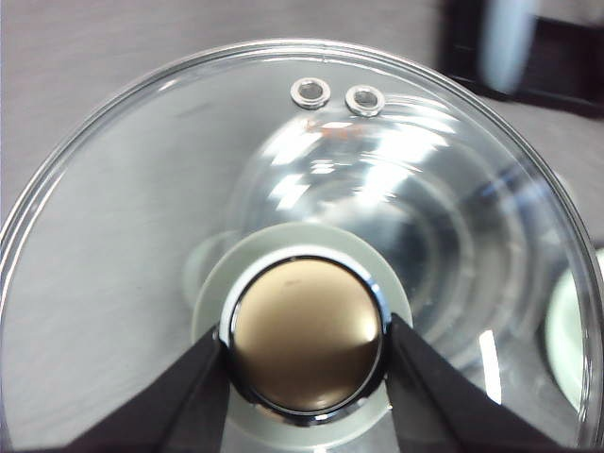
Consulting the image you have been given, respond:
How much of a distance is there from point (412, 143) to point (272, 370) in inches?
4.93

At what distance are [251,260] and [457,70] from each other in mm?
444

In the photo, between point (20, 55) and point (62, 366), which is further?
point (20, 55)

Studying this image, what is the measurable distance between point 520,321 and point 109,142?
0.628ft

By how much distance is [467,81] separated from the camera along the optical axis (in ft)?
1.600

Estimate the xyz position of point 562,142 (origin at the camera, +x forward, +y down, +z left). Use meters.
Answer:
(0.509, -0.098, -0.292)

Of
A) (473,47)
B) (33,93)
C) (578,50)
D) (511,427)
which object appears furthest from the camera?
(578,50)

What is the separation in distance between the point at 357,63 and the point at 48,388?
425mm

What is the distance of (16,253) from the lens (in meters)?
0.161

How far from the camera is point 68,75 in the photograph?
49.6 cm

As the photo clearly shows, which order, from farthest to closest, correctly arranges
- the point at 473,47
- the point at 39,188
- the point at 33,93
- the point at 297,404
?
the point at 33,93, the point at 473,47, the point at 39,188, the point at 297,404

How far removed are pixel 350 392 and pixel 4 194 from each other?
0.494 metres

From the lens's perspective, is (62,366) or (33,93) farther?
(33,93)

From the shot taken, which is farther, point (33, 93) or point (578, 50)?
point (578, 50)

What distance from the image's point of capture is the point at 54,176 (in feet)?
0.537

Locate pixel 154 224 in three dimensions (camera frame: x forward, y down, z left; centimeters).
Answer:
(46.0, -0.2, 17.1)

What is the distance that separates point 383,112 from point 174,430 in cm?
14.4

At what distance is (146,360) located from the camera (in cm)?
42.5

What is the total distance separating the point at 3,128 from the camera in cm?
47.6

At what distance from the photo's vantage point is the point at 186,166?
47.9cm

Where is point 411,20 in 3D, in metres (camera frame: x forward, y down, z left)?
(0.540, -0.258, -0.121)

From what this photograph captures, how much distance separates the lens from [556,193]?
0.179 m

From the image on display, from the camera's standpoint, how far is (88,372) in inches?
16.52
